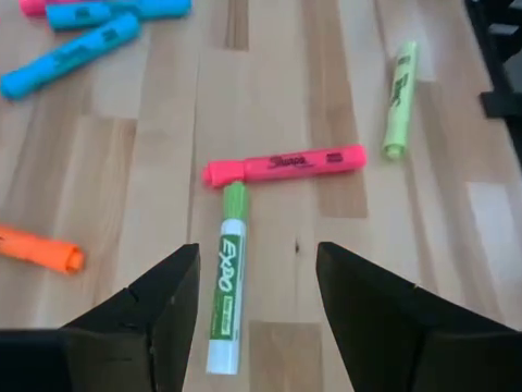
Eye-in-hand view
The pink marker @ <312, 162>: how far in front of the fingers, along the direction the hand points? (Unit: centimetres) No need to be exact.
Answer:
15 cm ahead.
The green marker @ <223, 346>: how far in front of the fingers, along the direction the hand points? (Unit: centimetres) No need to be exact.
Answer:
6 cm ahead.
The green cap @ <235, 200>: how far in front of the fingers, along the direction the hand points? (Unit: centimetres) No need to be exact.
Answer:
13 cm ahead.
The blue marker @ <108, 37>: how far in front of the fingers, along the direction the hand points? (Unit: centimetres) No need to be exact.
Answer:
21 cm ahead.
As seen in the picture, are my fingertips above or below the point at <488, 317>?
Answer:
The fingertips appear above the point at <488, 317> in the picture.
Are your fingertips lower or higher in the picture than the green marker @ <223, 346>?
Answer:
The fingertips are higher in the picture.
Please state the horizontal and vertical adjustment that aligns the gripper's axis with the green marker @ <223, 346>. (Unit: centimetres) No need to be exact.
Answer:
The gripper should go 1 cm left and 9 cm down.
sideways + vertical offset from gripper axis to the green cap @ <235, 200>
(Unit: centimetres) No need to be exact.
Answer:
In the tool frame, pointing the fingers straight at the green cap @ <235, 200> calls for a shift of 1 cm left and 3 cm down.
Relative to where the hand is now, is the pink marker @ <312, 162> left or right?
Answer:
Right.
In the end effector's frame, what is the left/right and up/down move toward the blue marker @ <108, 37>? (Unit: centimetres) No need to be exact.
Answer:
Aligning the claw with the blue marker @ <108, 37> in the end effector's frame takes 11 cm left and 8 cm up.
